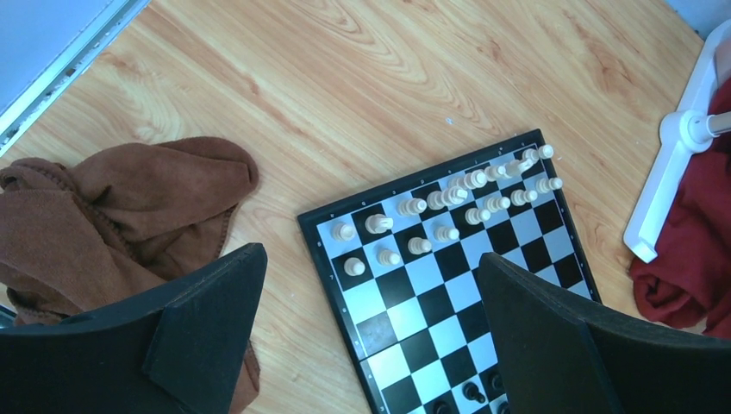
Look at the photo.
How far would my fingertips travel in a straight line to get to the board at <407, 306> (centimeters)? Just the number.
21.3

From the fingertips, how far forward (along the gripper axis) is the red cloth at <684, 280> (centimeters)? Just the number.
12.2

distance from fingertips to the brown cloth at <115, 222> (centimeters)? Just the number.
22.8

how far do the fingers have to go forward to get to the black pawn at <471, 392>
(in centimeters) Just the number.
1.5

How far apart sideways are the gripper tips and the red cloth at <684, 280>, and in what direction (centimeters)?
right by 33.6

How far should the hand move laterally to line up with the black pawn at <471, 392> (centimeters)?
right by 9.6

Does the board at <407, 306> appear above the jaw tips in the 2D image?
no

